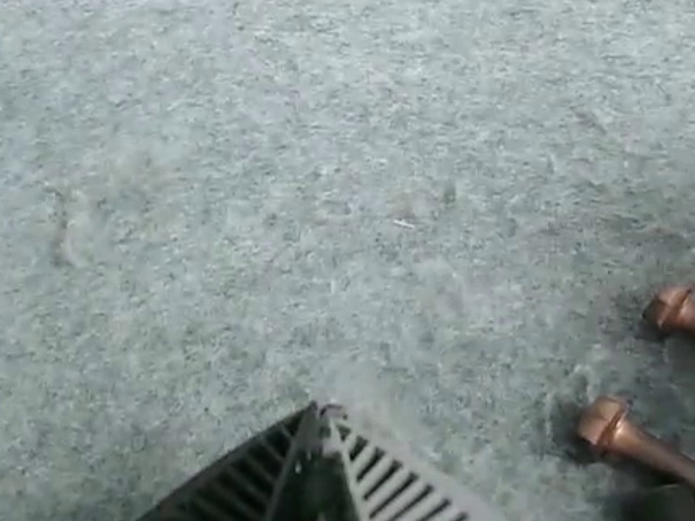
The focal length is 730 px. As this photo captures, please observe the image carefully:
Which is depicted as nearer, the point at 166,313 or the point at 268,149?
the point at 166,313

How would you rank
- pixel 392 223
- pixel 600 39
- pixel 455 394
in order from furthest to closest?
pixel 600 39, pixel 392 223, pixel 455 394

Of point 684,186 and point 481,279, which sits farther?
point 684,186

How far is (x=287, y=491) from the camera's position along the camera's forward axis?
0.11 m

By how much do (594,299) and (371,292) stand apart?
0.07 meters

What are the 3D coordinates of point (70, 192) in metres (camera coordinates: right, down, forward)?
(-0.110, -0.026, 0.293)

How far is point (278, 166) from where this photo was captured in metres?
0.30

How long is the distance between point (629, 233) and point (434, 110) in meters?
0.10

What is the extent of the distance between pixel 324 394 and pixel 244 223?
8.4 centimetres

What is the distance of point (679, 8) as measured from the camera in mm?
373

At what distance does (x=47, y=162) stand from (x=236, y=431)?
159 mm

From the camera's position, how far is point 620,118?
31.3 centimetres

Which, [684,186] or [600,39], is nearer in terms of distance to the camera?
[684,186]

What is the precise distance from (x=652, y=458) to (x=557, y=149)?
5.76 inches

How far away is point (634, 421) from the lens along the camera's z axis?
210 mm

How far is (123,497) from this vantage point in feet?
0.66

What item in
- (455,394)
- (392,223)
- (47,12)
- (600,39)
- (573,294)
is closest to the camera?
(455,394)

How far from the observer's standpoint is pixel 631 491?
7.69 inches

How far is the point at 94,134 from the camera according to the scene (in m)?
0.32

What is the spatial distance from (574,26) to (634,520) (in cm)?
25.8

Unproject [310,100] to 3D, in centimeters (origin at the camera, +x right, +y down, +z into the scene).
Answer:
(-1.7, -7.1, 33.2)

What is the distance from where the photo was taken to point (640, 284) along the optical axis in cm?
24.7

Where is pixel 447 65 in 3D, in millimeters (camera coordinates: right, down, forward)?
(47, -91, 347)
